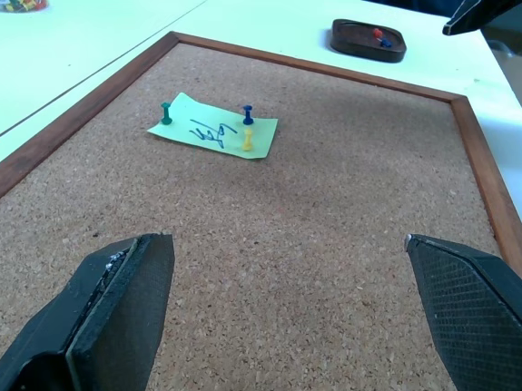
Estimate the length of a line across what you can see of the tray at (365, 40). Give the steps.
Physical span ≈ 8.9 cm
Edge pixels: (332, 34), (406, 49)
Span in pixels = √((406 - 332)² + (49 - 34)²) = 76 px
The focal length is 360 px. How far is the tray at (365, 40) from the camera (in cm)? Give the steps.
Distance from the camera = focal length · physical span / span in pixels = 360 · 8.9 / 76 = 42.2 cm
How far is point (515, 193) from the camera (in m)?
0.253
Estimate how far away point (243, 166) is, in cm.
22.5
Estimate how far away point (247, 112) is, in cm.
26.2
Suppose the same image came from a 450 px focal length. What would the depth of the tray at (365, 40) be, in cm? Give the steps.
Distance from the camera = focal length · physical span / span in pixels = 450 · 8.9 / 76 = 52.7 cm
